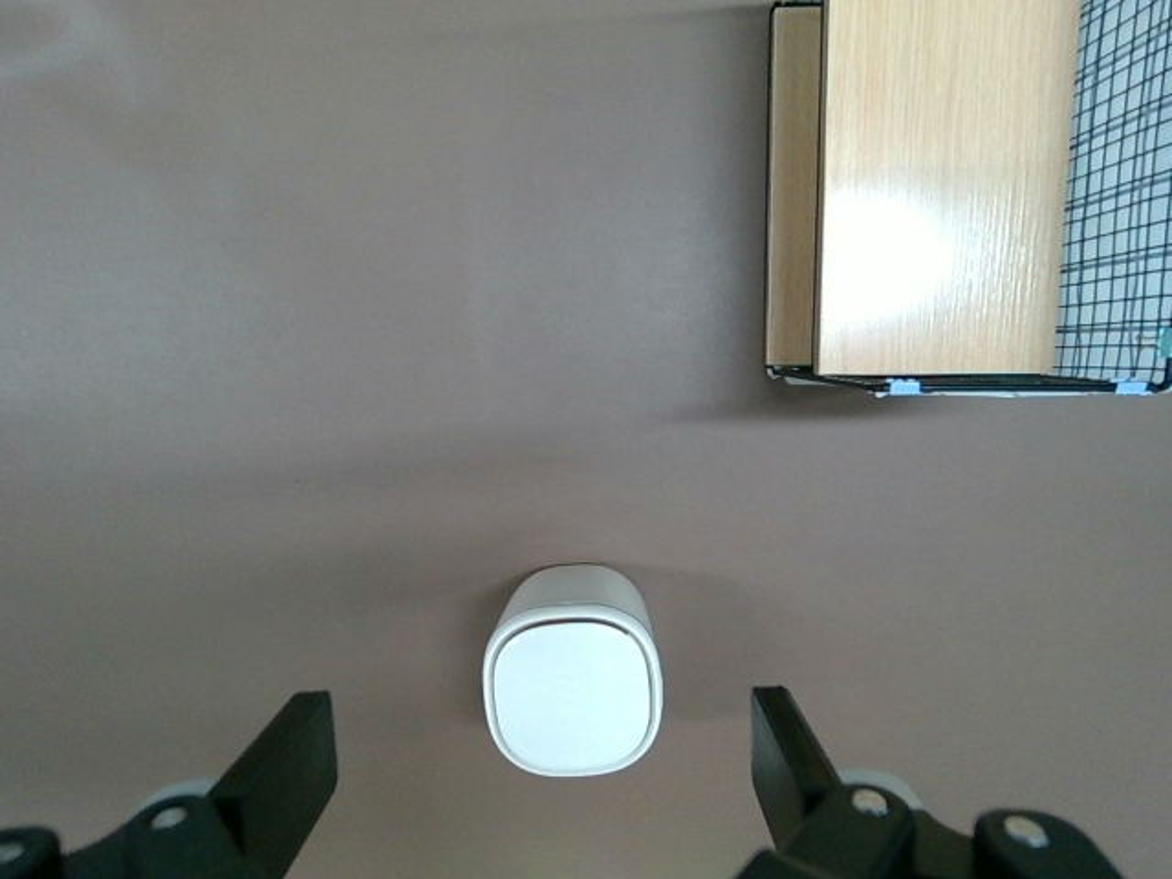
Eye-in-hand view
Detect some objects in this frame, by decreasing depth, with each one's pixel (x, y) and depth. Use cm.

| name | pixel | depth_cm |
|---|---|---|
| light wooden shelf | [920, 149] | 44.5 |
| black wire mesh basket | [1114, 325] | 41.3 |

